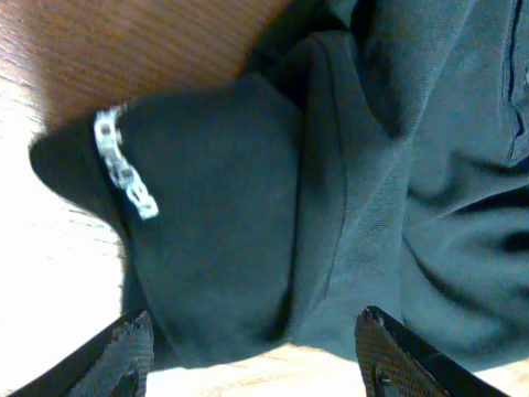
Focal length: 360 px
Is it false that the button placket seen at (522, 77) sits left of the photo's centre? yes
A hand reaching in from which edge of the photo is more likely to knock the cloth seen at (429, 199), right or left? right
